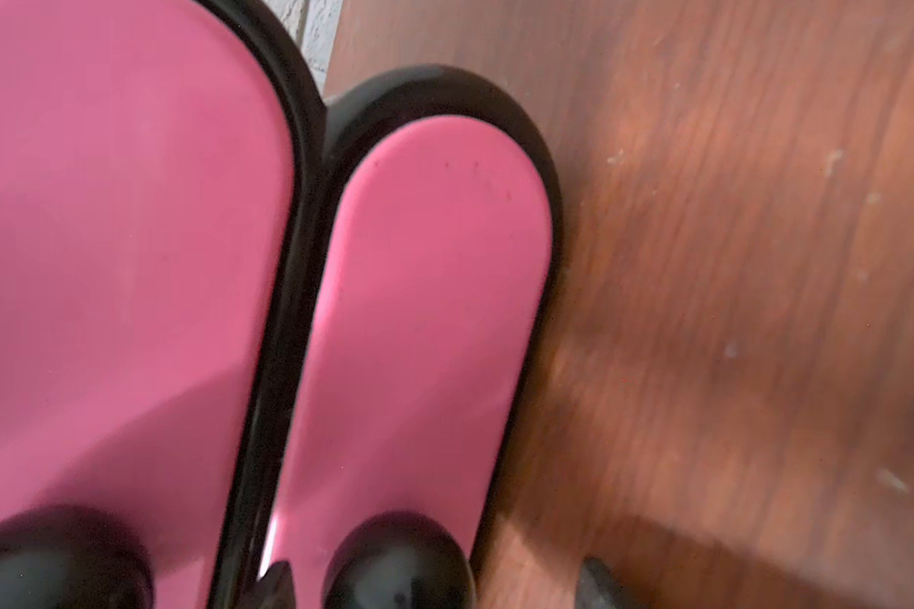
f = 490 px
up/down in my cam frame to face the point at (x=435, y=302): up
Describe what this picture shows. Two pink, rounded panels with black edges and round black knobs sit next to a reddish-brown wood-grain surface, with two dark gripper tips at the bottom edge.
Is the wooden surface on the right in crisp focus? No, it looks somewhat soft and blurry.
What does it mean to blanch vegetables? Boil them briefly, then cool them in ice water
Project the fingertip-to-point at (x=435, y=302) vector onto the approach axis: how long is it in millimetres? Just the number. 24
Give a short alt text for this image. Pink panels with black knobs beside brown wood
